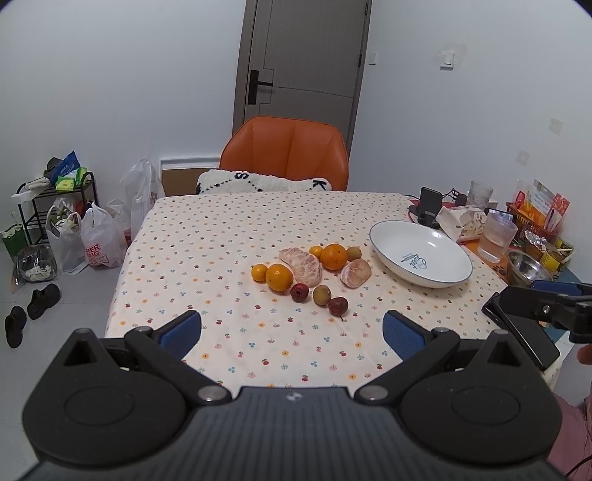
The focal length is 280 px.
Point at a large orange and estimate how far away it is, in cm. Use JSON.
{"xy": [333, 256], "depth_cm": 42.1}
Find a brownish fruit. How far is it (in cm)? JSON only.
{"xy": [321, 294], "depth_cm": 35.9}
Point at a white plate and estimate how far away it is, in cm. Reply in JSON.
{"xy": [418, 252], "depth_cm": 50.7}
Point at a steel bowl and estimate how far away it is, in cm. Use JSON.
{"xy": [521, 274], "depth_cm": 41.2}
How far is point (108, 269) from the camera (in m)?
1.433
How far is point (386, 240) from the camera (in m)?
0.512
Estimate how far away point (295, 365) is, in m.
0.282
